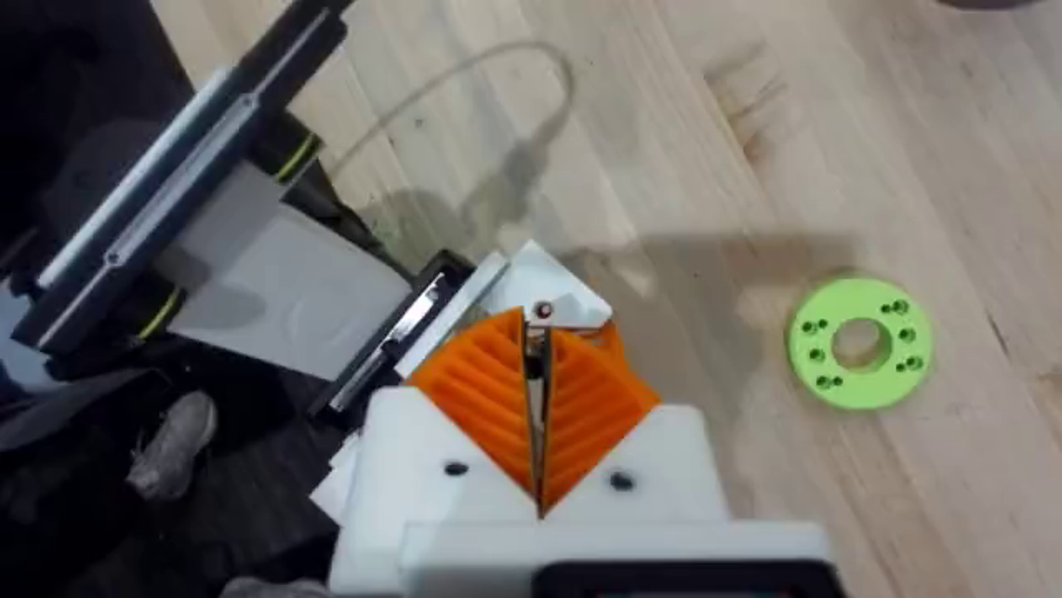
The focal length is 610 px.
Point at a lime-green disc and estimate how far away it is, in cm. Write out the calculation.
Position in the image: (872, 384)
Edge pixels: (860, 278), (860, 409)
Apparent span = 409 − 278 = 131 px
Actual span ≈ 8.7 cm
Depth = focal length × actual span ÷ apparent span = 610 × 8.7 ÷ 131 = 40.5 cm
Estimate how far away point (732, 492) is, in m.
0.443
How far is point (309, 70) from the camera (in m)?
0.162
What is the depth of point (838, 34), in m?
0.408
